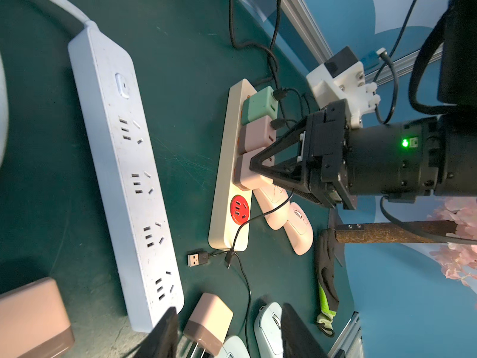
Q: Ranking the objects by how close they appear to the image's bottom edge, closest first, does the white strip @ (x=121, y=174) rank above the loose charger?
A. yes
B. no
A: B
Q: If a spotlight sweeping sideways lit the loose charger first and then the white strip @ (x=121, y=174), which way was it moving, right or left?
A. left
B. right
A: A
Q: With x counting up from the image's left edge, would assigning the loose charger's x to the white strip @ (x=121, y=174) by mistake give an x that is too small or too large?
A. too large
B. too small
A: A
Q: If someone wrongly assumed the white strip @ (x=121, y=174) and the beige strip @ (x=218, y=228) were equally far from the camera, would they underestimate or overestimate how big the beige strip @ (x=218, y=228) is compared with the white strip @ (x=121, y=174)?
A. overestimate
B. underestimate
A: B
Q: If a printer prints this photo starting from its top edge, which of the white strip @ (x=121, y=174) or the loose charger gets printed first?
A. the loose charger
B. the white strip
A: B
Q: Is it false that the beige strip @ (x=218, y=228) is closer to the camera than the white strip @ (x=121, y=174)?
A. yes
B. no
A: A
